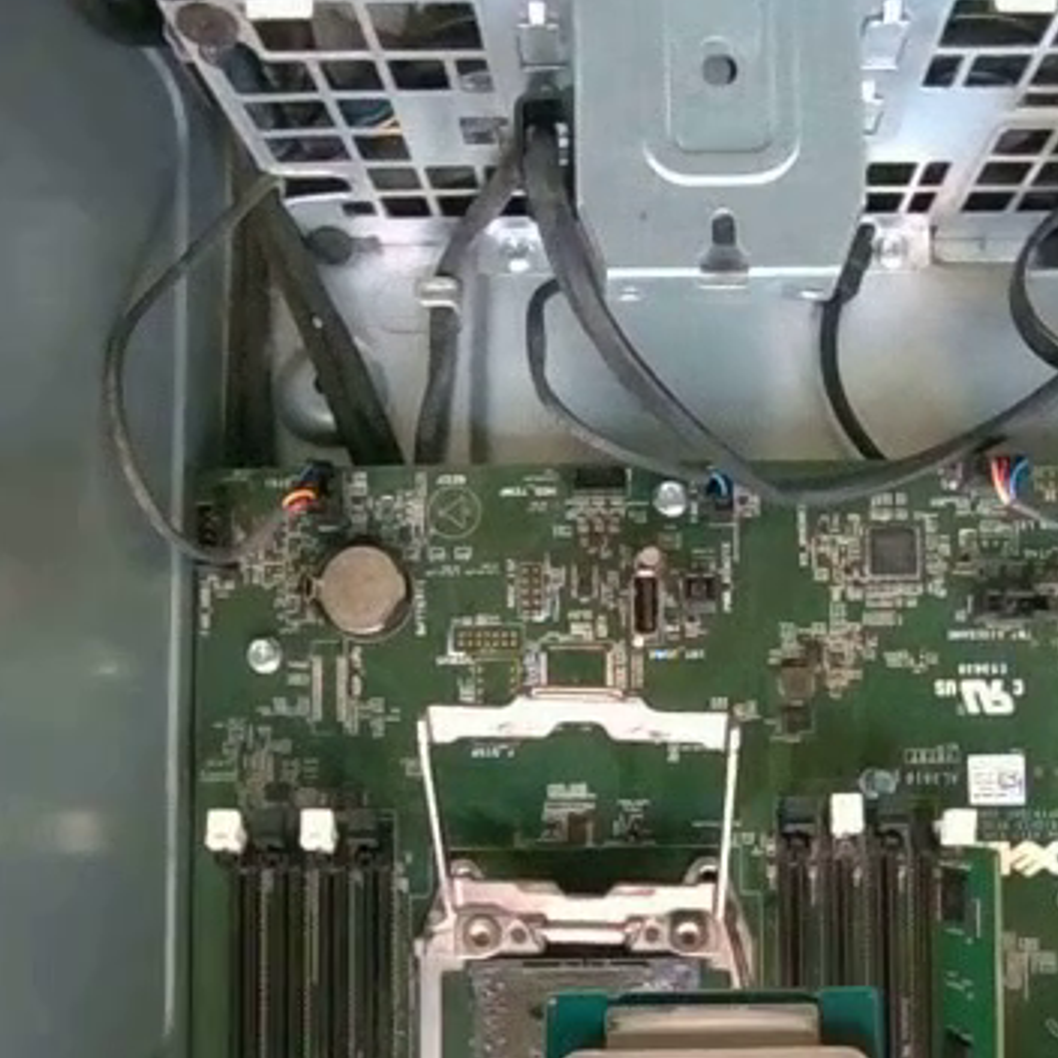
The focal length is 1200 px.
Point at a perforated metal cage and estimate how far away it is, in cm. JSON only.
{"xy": [716, 112], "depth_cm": 19.9}
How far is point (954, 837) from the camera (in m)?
0.253
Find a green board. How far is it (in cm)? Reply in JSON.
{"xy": [1047, 608], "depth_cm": 26.6}
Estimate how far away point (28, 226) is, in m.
0.209
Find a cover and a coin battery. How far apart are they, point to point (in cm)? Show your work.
Cover: pixel (578, 716), depth ≈ 26.7 cm
Coin battery: pixel (359, 590), depth ≈ 27.1 cm
Difference in the image plane ≈ 5.8 cm
Depth difference = 27.1 − 26.7 = 0.4 cm
Distance = √(difference in the image plane² + depth difference²) = √(5.8² + 0.4²) = 5.8 cm
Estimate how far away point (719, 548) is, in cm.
27.8
